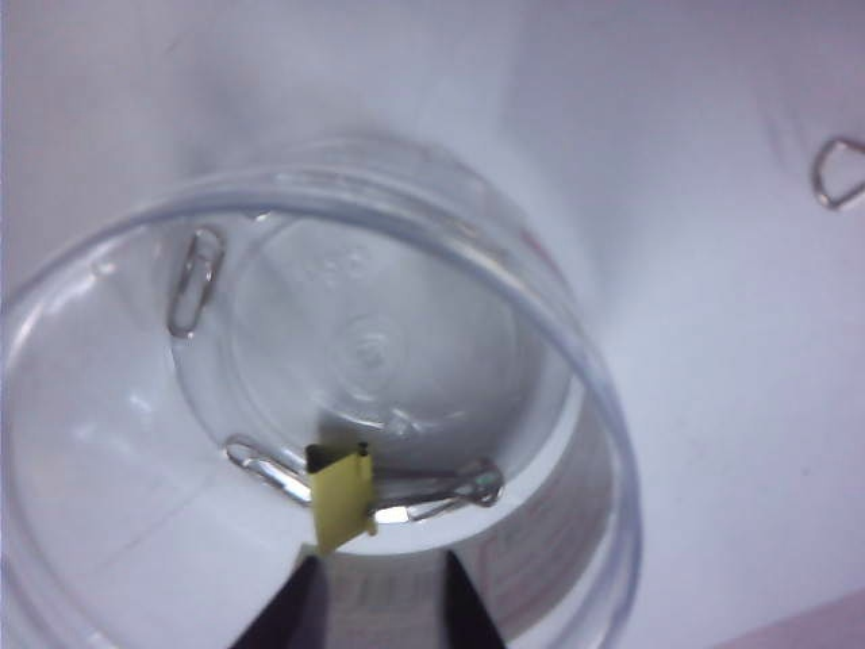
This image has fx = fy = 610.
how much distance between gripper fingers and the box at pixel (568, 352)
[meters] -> 0.067 m
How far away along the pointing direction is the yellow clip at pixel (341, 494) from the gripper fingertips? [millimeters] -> 40 mm
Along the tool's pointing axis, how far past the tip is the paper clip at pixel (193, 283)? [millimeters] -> 62 mm
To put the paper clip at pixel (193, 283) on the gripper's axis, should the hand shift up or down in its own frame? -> up
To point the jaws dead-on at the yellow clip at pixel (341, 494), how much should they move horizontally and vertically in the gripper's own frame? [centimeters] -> 1.5 cm left, 2.3 cm down
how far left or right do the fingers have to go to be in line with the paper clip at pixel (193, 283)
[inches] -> 1.9 in left
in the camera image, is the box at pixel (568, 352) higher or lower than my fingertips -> higher
